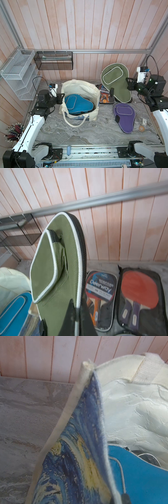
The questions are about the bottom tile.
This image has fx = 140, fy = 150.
Question: For this image, is the camera closer to point (148, 411) or not, when compared with point (5, 340)?
Answer: Yes.

Question: How far into the scene is point (64, 339), counting from the camera? Roughly is fine.
Answer: About 17 in.

Question: please estimate depth for point (4, 370)
Roughly is fine.
Answer: About 19 in.

Question: What depth does the camera see point (131, 364) at? Roughly is fine.
Answer: About 5 in.

Question: what depth is point (48, 382) at
Roughly is fine.
Answer: About 20 in.

Question: Tell me the distance from the viewpoint to point (128, 408). Roughly is fine.
Answer: About 8 in.

Question: Estimate, in the real 3D scene, the distance from point (48, 382) to point (131, 364). Roughly is fine.
Answer: About 16 in.

Question: How far apart are point (4, 370) and point (5, 340) in real space, point to point? Roughly is fine.
Answer: About 4 in.

